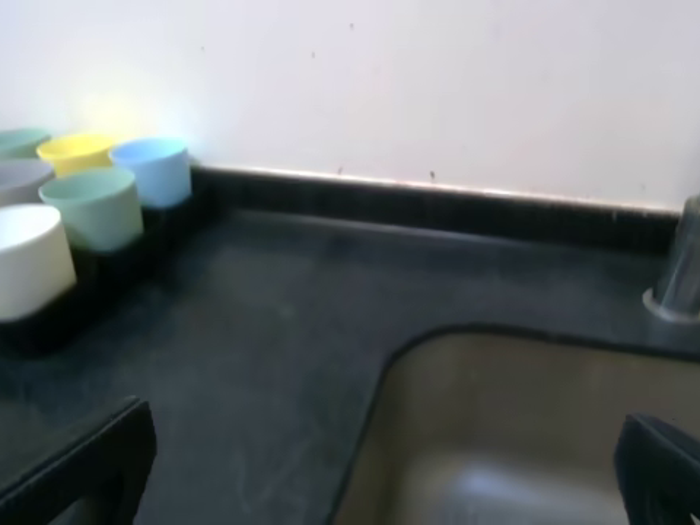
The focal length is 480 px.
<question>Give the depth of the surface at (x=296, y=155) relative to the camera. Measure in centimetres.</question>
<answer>51.9 centimetres</answer>
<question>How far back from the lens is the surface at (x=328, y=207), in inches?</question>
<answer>20.6 inches</answer>
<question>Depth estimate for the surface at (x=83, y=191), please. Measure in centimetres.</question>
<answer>45.0 centimetres</answer>
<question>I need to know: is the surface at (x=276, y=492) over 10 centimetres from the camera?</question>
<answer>yes</answer>
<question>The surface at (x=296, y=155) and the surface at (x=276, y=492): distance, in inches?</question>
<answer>13.8 inches</answer>
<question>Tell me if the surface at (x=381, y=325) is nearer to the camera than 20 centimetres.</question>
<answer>no</answer>
